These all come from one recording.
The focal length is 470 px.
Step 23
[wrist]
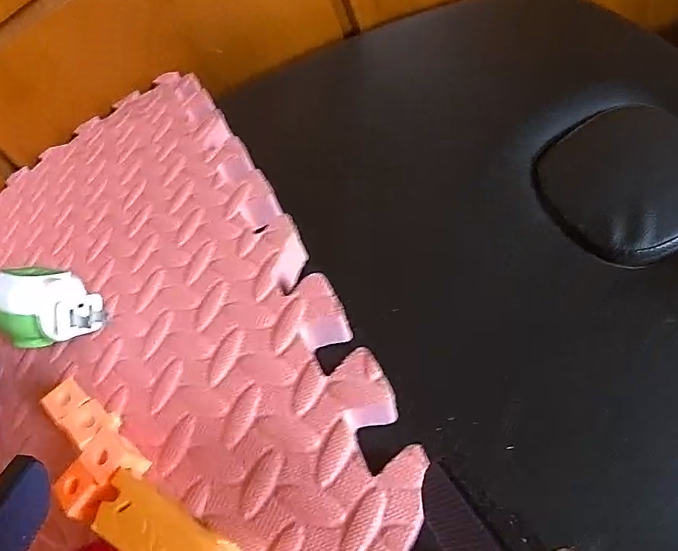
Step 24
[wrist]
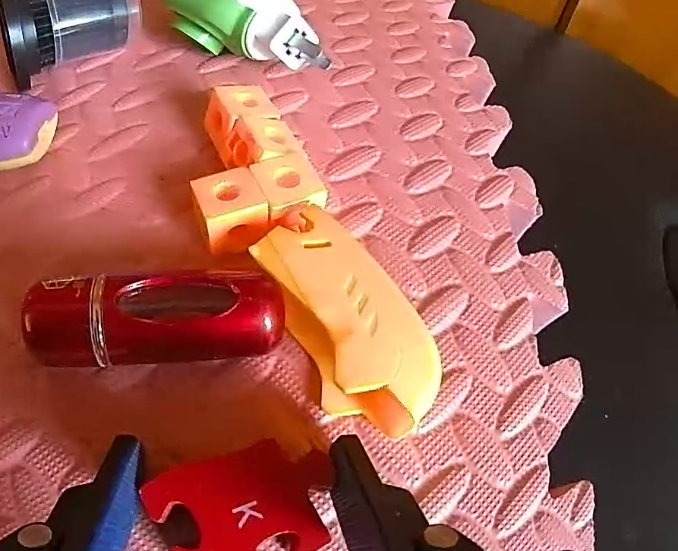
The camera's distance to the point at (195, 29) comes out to 18.1 cm.
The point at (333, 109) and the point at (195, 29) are 7.1 cm apart.
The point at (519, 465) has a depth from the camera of 13.4 cm.
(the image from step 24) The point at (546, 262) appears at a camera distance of 18.1 cm.
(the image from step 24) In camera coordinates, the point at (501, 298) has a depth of 16.6 cm.
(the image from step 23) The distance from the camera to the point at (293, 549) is 14.6 cm.
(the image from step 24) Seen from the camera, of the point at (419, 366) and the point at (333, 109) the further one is the point at (333, 109).
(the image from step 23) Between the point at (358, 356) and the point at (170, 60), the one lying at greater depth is the point at (170, 60).
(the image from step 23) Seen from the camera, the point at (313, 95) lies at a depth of 33.8 cm.
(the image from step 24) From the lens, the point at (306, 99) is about 20.1 cm away.
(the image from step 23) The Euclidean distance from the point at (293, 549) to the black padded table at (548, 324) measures 14.8 cm.
